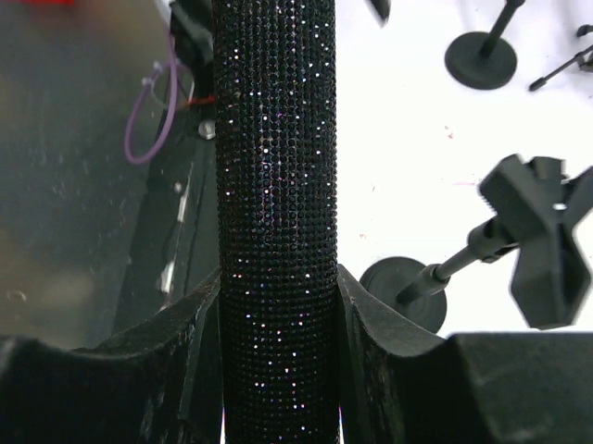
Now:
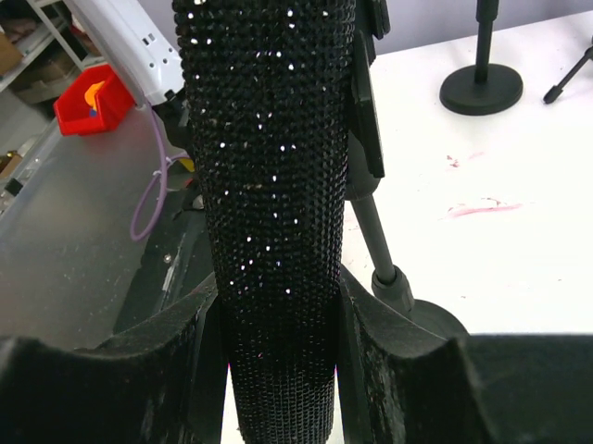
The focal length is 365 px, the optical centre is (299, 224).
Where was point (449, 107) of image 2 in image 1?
[453, 73]
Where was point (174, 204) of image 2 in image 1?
[176, 127]
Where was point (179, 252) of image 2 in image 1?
[189, 181]
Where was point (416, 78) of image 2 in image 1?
[425, 29]
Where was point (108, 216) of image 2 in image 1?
[93, 126]
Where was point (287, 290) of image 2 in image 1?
moved
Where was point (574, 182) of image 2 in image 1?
hidden
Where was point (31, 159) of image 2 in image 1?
out of view
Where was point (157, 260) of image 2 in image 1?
[165, 188]
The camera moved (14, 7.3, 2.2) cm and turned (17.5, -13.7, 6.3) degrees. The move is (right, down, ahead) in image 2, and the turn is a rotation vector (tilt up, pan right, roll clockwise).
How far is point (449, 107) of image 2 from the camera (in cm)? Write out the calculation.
Match in image 1: (453, 73)
Lens distortion: small
Without the rotation = (453, 73) rotated by (-17.5, 13.7, -6.3) degrees = (537, 160)
Shift in x = 537 - 449 = 88 px
Pixels from centre = 537 - 299 = 238 px
Depth = (focal length · move right - pixels from centre · move ahead) / shift = (365 · 14 - 238 · 2.2) / 88 = (5110 - 523.6) / 88 = 4586.4 / 88 = 52.1 cm
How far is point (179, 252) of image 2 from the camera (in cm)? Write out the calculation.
Match in image 1: (189, 181)
Lens distortion: small
Without the rotation = (189, 181) rotated by (-17.5, 13.7, -6.3) degrees = (281, 301)
Shift in x = 281 - 179 = 102 px
Pixels from centre = 281 - 299 = -18 px
Depth = (focal length · move right - pixels from centre · move ahead) / shift = (365 · 14 - (-18) · 2.2) / 102 = (5110 - (-39.6)) / 102 = 5149.6 / 102 = 50.5 cm
